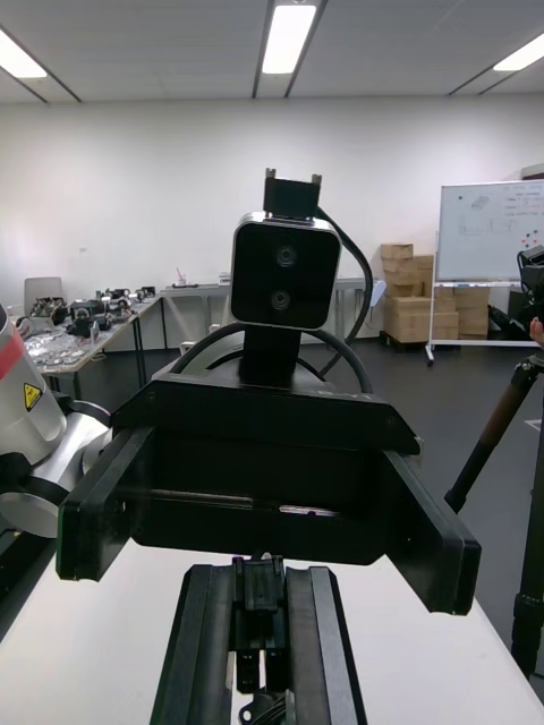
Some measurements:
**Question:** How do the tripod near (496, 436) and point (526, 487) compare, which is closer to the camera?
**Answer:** The tripod near (496, 436)

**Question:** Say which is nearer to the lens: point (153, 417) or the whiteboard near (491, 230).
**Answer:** Point (153, 417)

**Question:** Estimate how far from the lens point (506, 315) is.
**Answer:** ~15.6 feet

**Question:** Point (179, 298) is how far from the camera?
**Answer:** ~15.9 feet

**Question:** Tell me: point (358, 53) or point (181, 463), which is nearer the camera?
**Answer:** Point (181, 463)

